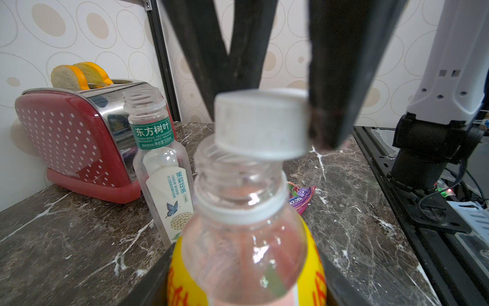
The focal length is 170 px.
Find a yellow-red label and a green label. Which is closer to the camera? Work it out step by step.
Yellow-red label: at (306, 293), depth ≈ 5.7 cm
Green label: at (153, 135), depth ≈ 18.3 cm
Comparison: 5.7 < 18.3
Closer: yellow-red label
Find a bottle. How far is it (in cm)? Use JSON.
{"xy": [160, 163], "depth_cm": 19.2}
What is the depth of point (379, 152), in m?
0.432
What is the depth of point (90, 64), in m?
0.334
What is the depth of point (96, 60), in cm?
50.5
